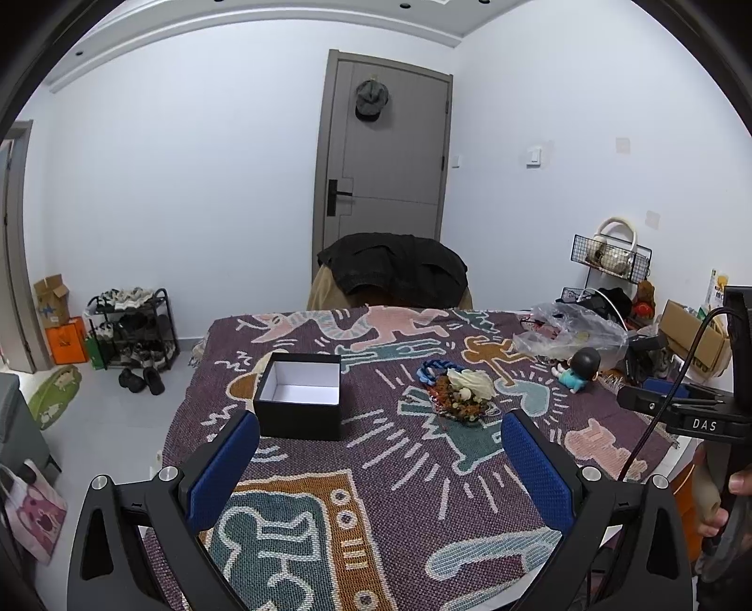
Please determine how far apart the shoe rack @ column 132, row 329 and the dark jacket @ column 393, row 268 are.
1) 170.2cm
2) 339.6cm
1
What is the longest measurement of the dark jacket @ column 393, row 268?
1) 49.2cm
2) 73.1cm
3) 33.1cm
1
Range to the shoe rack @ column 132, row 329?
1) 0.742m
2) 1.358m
2
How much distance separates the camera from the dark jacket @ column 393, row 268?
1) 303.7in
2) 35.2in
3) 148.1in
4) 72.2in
2
